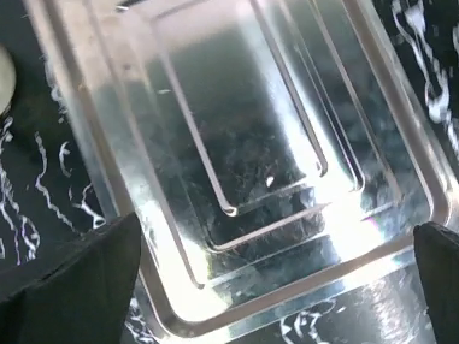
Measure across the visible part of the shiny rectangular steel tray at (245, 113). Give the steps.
Actual size ≈ 26.2 cm
Opposite edges: (87, 166), (389, 41)
Size in pixels = sqrt((389 - 87)^2 + (166 - 41)^2) = 327 px
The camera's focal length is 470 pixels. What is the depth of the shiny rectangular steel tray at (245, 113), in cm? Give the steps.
Distance = focal length * actual size / size in pixels = 470 * 26.2 / 327 = 37.7 cm
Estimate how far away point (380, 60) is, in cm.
38.3
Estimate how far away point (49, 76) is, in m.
0.38
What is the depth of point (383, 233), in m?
0.37
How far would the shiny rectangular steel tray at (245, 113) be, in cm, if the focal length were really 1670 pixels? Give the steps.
Distance = focal length * actual size / size in pixels = 1670 * 26.2 / 327 = 133.8 cm
